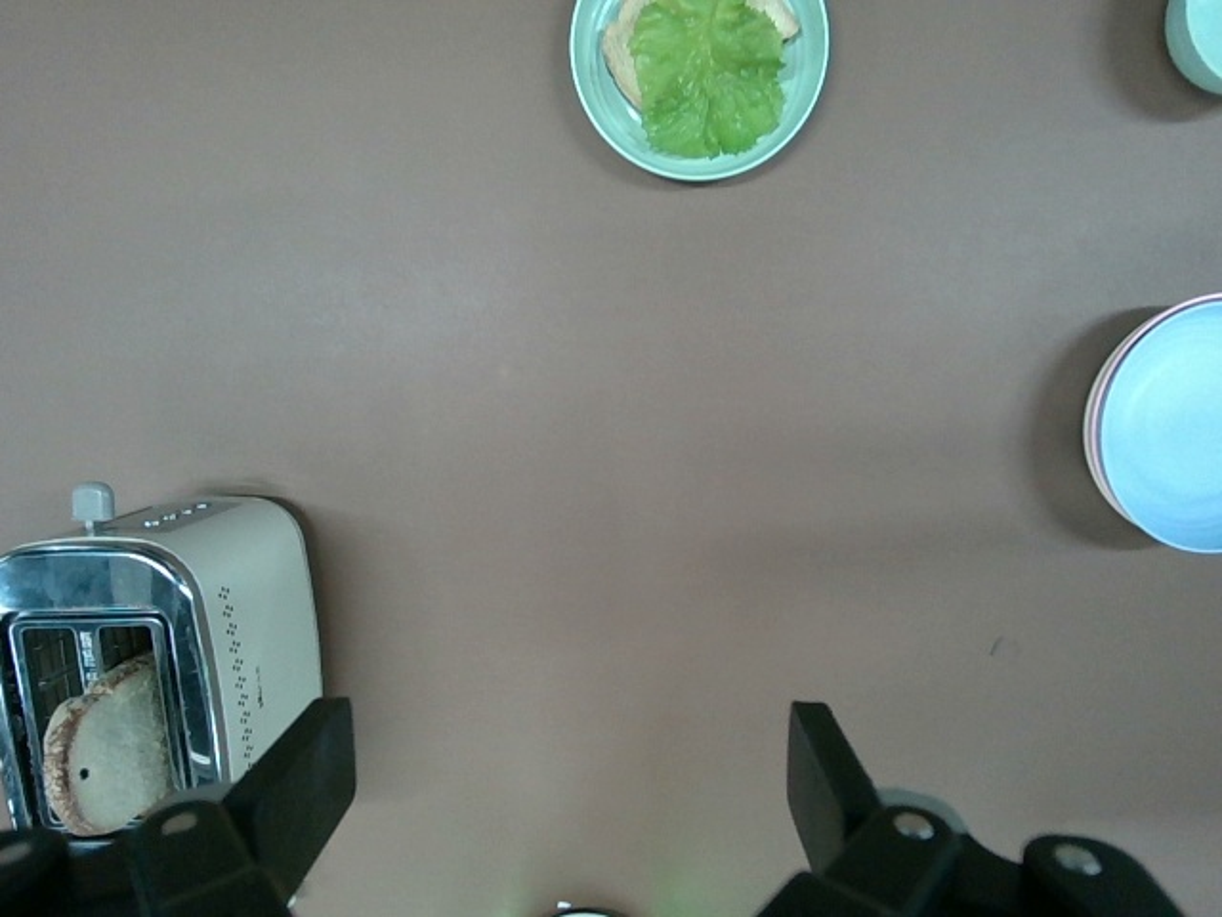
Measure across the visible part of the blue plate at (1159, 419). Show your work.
True span ~ 17.6 cm
Edges: (1159, 319), (1159, 539)
Span in the image = 539 - 319 = 220 px
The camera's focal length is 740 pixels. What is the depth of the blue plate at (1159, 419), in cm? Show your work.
Depth = focal length * true span / span in the image = 740 * 17.6 / 220 = 59.2 cm
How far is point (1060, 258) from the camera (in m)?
0.603
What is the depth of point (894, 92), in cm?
58.7
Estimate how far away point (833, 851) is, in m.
0.116
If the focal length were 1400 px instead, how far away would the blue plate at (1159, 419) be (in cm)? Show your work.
Depth = focal length * true span / span in the image = 1400 * 17.6 / 220 = 112.0 cm
